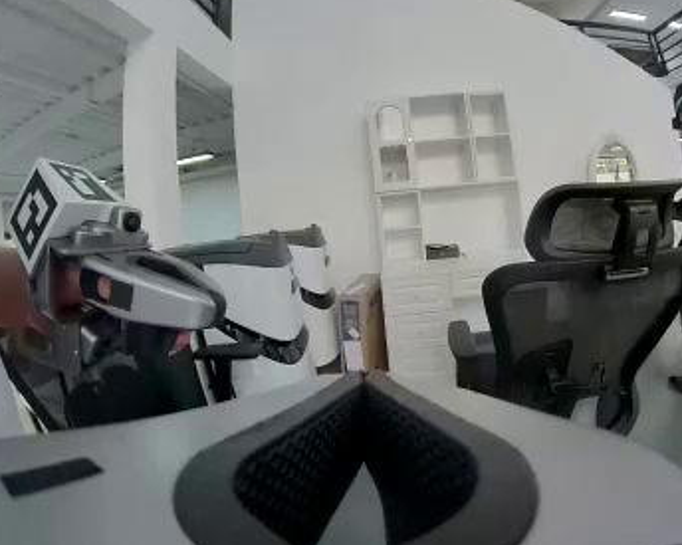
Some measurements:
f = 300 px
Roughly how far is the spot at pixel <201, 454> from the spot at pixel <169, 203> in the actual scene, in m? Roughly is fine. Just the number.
1.8

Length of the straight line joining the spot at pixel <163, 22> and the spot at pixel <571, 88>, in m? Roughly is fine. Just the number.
3.0

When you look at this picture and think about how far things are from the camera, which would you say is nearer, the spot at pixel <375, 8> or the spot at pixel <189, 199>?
spot at pixel <375, 8>

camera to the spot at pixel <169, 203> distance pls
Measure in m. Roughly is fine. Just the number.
1.6

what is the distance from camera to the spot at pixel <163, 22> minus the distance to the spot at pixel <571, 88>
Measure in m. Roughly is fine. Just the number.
-0.3

